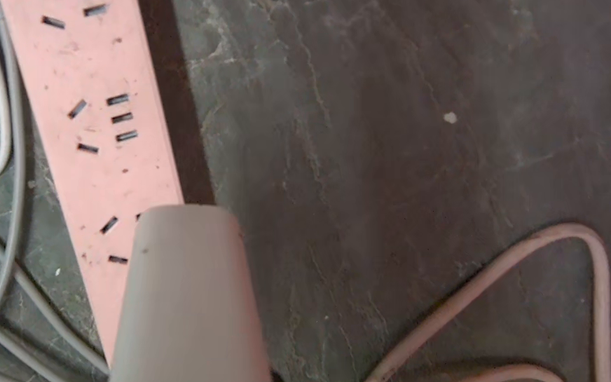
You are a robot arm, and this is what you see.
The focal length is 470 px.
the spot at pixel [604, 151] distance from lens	31.6 cm
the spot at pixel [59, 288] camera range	18.9 cm
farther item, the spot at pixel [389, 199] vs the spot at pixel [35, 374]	the spot at pixel [389, 199]
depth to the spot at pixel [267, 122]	21.5 cm
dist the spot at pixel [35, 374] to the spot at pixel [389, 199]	18.6 cm
